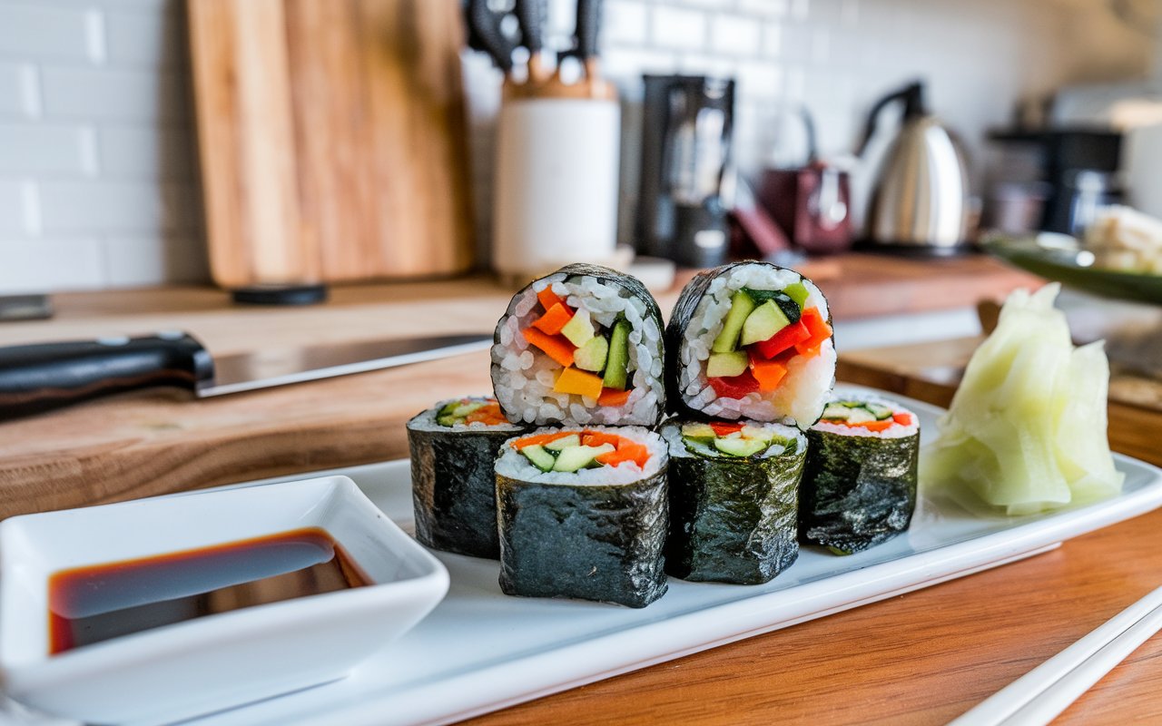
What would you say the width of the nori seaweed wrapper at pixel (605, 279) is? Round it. That'd be about 2 in.
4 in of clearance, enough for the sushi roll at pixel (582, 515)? yes
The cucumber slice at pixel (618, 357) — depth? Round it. Roughly 11 in.
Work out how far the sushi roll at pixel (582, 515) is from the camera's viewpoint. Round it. I'd say 10 in.
